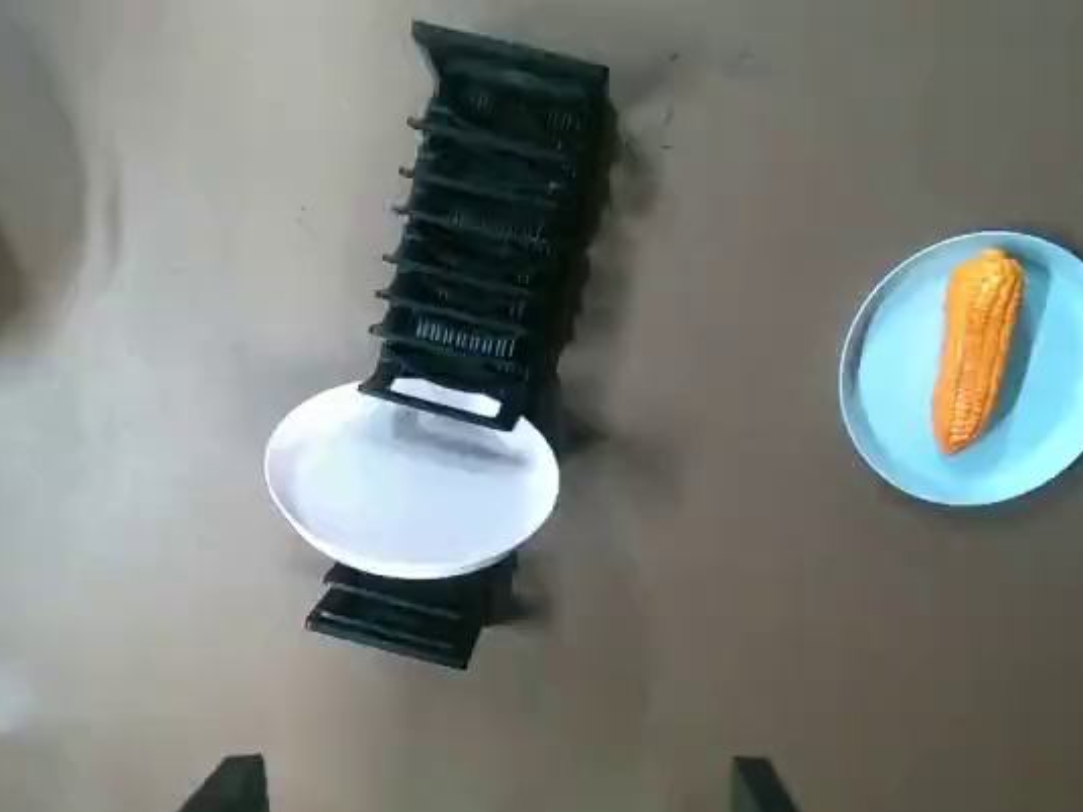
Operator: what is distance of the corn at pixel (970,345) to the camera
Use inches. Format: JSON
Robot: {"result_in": 19.9}
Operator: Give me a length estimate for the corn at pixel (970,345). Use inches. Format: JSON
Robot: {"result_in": 5.0}
